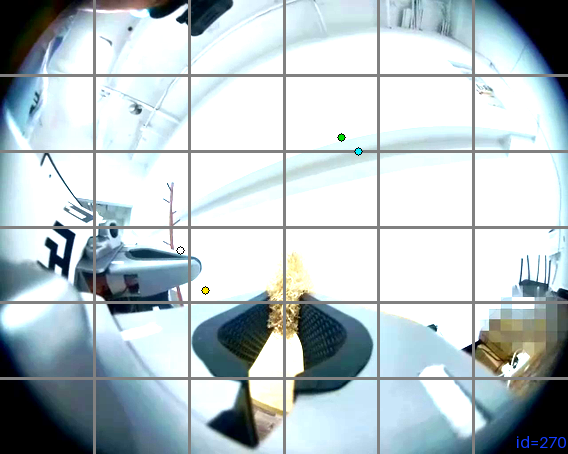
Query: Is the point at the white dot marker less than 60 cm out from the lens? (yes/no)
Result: No
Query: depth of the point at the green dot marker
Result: 53.1 cm
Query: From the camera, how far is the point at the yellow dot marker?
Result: 108.3 cm
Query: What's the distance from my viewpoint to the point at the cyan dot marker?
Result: 60.7 cm
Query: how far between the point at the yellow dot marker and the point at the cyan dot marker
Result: 160.0 cm
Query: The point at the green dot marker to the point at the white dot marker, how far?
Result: 178.9 cm
